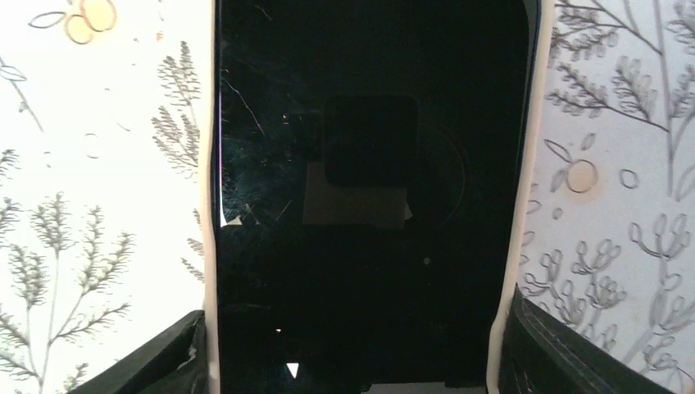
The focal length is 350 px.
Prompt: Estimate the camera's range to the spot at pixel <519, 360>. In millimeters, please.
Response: approx. 79 millimeters

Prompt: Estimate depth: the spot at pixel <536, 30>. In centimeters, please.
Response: approx. 8.7 centimeters

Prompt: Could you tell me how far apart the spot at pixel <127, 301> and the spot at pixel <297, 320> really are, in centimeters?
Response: approx. 4.8 centimeters

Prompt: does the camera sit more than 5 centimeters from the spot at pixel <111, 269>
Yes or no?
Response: yes

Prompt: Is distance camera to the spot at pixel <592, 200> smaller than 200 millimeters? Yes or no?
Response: yes

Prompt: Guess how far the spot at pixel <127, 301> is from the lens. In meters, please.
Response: approx. 0.095 meters

